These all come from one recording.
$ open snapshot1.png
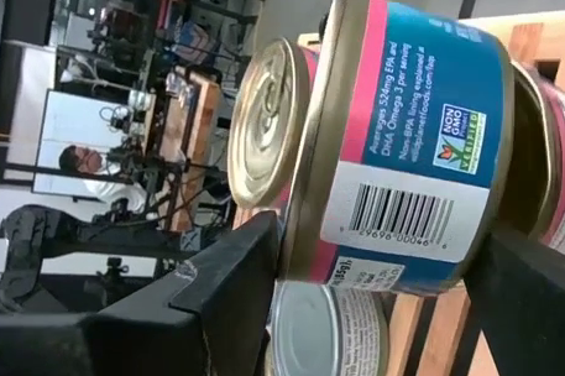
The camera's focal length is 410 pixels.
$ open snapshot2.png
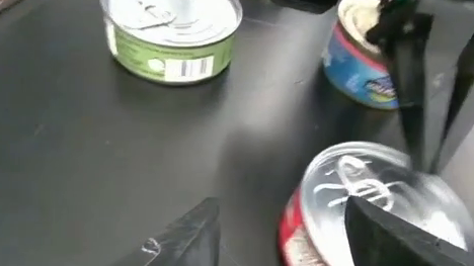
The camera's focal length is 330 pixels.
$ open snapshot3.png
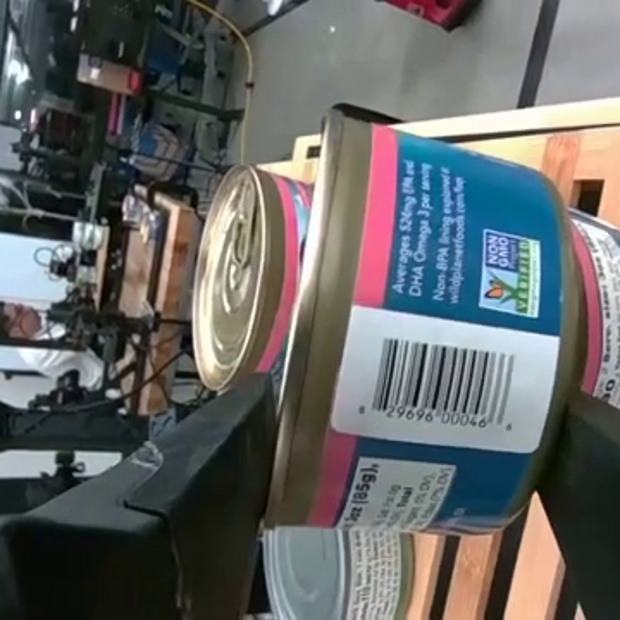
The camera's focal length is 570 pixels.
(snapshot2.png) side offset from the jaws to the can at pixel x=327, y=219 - right 0.019m
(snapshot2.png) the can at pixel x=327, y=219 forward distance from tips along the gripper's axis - 0.029m
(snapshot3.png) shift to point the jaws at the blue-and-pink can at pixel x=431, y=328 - right 0.001m; up 0.024m
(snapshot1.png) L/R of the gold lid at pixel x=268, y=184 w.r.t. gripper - left
